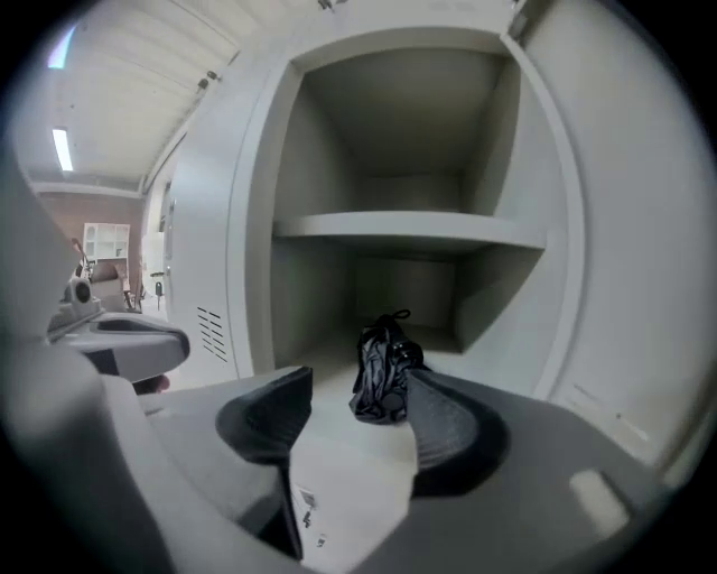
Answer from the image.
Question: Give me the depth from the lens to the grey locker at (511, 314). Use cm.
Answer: 15.5 centimetres

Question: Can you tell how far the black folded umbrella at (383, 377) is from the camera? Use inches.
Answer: 5.8 inches

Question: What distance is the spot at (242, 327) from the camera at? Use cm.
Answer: 14.2 centimetres

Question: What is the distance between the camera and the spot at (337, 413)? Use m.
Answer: 0.169 metres

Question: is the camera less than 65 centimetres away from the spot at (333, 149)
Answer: Yes

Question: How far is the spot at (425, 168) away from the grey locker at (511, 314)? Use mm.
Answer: 417 millimetres

